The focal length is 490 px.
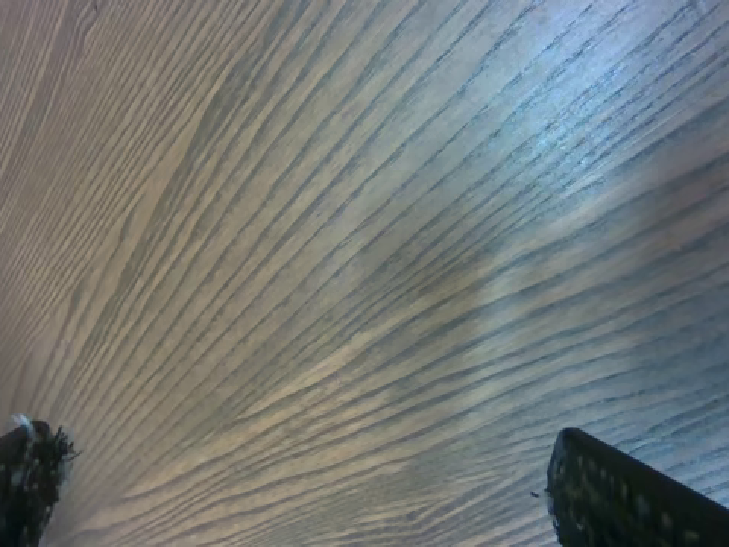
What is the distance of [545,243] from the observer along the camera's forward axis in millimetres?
164

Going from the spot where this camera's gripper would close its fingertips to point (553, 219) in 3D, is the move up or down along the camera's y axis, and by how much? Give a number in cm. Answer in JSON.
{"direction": "up", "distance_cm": 5.1}

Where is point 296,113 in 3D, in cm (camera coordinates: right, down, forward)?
(-2.7, -6.4, 19.4)

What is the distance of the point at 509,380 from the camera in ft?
0.584

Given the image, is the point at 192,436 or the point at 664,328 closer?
the point at 664,328

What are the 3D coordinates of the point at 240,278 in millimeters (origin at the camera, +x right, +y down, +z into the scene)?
(-57, 2, 224)

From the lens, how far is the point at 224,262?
227 millimetres

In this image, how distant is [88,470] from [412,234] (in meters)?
0.291

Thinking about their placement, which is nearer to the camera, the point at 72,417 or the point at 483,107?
the point at 483,107

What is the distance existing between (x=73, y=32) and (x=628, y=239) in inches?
10.74

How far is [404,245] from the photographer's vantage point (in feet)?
0.608

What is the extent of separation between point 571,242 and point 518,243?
0.016m

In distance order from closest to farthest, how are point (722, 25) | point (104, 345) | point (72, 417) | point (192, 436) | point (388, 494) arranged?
point (722, 25) → point (388, 494) → point (192, 436) → point (104, 345) → point (72, 417)

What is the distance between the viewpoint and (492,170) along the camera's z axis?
166 mm

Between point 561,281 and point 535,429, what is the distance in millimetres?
53

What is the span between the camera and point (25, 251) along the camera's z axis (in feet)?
0.998

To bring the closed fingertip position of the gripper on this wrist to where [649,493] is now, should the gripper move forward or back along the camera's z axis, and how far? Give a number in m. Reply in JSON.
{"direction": "back", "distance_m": 0.021}

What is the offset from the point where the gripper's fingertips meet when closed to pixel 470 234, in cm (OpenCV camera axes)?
(4.6, -4.8, 7.9)

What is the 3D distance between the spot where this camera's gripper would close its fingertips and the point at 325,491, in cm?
14.8

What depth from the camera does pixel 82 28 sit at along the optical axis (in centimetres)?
23.9

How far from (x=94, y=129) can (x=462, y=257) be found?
20.6 centimetres

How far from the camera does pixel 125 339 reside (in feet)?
0.894

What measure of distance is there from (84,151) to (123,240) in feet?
0.182

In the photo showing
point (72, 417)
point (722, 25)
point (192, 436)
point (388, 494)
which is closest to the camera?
point (722, 25)

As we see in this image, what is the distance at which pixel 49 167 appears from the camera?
0.274 m

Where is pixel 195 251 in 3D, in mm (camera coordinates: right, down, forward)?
(-83, -11, 233)

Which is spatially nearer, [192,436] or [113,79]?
[113,79]
